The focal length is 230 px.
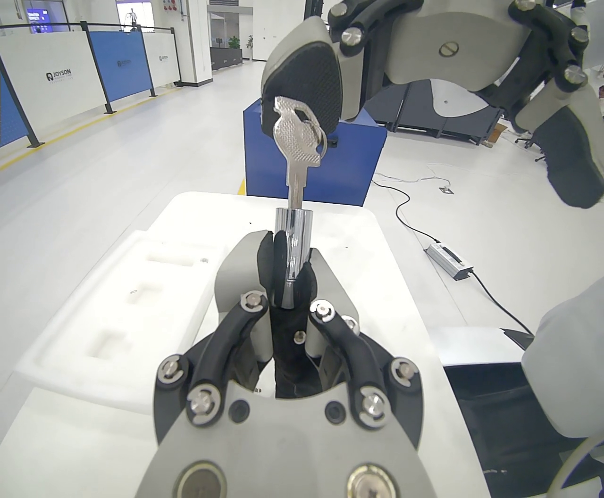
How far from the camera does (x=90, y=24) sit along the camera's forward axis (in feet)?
8.976

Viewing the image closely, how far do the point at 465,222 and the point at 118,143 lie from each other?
369.1cm

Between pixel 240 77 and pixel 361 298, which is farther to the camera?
pixel 240 77

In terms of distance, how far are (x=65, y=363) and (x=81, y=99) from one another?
4253mm

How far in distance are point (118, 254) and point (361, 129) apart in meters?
0.663

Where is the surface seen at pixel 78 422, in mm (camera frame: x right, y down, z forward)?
(-264, 213, 255)

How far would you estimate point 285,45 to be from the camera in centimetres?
9.5

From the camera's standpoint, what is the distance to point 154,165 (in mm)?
2116

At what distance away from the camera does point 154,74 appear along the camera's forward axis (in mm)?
4160

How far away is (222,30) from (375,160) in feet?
24.921

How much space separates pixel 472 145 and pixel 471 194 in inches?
90.98

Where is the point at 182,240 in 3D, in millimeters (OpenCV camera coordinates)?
(-228, -26, 482)

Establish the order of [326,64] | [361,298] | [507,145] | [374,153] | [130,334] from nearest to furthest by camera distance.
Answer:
1. [326,64]
2. [130,334]
3. [361,298]
4. [374,153]
5. [507,145]

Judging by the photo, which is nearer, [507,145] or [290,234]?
[290,234]

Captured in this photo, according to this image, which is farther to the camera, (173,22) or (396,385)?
(173,22)

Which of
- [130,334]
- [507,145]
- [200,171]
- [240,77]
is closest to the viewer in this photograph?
[130,334]

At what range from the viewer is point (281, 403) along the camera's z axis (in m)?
0.061

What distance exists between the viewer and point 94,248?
4.194ft

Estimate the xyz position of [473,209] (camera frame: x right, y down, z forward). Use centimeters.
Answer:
(180.3, -42.8, 212.6)

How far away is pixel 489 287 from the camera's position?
1.370 m

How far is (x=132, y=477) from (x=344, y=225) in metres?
0.614

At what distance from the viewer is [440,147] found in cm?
348.4

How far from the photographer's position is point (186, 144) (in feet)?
8.404
